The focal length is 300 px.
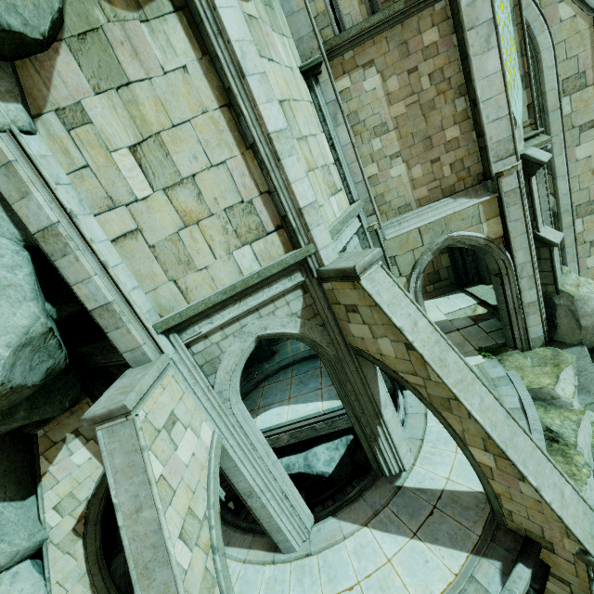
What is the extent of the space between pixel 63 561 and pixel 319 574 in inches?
251

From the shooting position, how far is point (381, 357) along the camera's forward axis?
6477 mm

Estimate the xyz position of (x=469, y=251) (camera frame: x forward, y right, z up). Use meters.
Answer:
(14.91, 8.64, 2.31)

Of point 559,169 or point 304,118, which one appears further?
point 559,169

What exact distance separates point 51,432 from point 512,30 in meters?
16.3

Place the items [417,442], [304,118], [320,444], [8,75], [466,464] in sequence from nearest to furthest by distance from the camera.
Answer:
[8,75] < [304,118] < [466,464] < [417,442] < [320,444]

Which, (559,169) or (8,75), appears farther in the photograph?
(559,169)

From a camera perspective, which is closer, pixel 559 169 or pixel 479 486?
pixel 479 486

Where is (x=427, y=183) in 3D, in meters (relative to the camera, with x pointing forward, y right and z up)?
(9.35, 4.11, 3.58)

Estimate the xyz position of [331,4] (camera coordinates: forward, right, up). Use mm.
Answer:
(12539, 1469, 12363)

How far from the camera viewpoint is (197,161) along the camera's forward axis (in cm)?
548

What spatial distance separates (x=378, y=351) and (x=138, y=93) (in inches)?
258

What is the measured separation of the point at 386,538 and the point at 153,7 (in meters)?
11.8

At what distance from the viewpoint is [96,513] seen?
787cm

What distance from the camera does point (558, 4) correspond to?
36.8ft

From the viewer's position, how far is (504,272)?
970 cm

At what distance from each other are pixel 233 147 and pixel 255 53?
62.3 inches

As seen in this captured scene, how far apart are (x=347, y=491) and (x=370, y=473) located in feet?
3.70

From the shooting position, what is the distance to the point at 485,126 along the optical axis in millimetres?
8250

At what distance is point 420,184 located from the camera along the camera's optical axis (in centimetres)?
938

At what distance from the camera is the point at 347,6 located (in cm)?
787

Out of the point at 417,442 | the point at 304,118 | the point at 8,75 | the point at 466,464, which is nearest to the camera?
the point at 8,75

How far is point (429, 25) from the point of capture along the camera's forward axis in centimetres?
792
